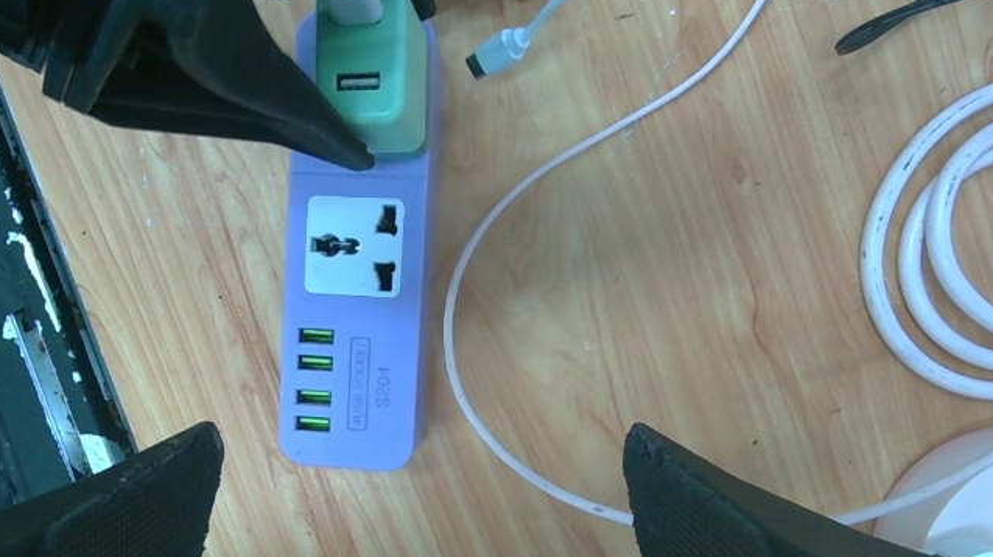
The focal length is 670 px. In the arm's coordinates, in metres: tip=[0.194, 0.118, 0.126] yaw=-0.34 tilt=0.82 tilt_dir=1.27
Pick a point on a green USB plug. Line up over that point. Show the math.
Green USB plug: pixel (372, 55)
Spot straight below the gripper: (446, 388)
Error right in the image ≈ -0.016 m
Error up in the image ≈ 0.098 m
Image right, in the arm's axes = (cos(yaw), sin(yaw)) = (cos(-0.34), sin(-0.34)) = (0.943, -0.333)
Image up, in the arm's axes = (-sin(yaw), cos(yaw)) = (0.333, 0.943)
Move = error right × image right + error up × image up = -0.016 × (0.943, -0.333) + 0.098 × (0.333, 0.943) = (0.018, 0.098) m
Target = tip + move = (0.194, 0.118) + (0.018, 0.098) = (0.212, 0.216) m
Distance to move = √(0.018² + 0.098²) = 0.100 m
Lined up to begin with (within 0.02 m)? 0.100 ≥ 0.02, so no
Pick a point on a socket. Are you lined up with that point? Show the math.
Socket: pixel (358, 246)
Spot straight below the gripper: (446, 388)
Error right in the image ≈ -0.027 m
Error up in the image ≈ 0.051 m
Image right, in the arm's axes = (cos(yaw), sin(yaw)) = (cos(-0.34), sin(-0.34)) = (0.943, -0.333)
Image up, in the arm's axes = (-sin(yaw), cos(yaw)) = (0.333, 0.943)
Move = error right × image right + error up × image up = -0.027 × (0.943, -0.333) + 0.051 × (0.333, 0.943) = (-0.008, 0.057) m
Target = tip + move = (0.194, 0.118) + (-0.008, 0.057) = (0.186, 0.175) m
Distance to move = √((-0.008)² + 0.057²) = 0.058 m
Lined up (within 0.02 m)? 0.058 ≥ 0.02, so no
